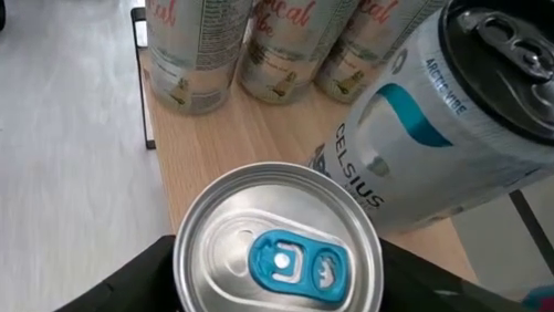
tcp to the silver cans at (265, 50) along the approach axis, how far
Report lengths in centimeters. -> 14.6 centimeters.
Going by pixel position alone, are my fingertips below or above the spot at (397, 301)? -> Above.
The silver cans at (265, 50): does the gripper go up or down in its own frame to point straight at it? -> Up.
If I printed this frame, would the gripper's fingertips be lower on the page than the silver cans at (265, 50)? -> Yes.
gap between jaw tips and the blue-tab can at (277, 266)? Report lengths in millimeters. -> 20 millimeters.
